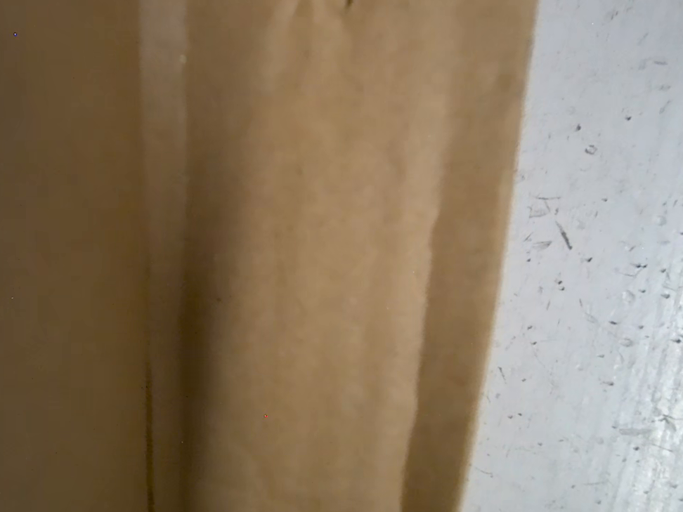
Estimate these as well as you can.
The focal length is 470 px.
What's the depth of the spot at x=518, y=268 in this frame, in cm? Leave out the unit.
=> 21.1
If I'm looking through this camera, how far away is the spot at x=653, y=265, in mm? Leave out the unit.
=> 203
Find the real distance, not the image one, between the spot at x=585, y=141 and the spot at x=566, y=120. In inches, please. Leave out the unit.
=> 0.4
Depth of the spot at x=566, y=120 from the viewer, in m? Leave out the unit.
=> 0.208
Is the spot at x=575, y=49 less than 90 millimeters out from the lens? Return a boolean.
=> False
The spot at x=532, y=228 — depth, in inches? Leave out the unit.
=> 8.3
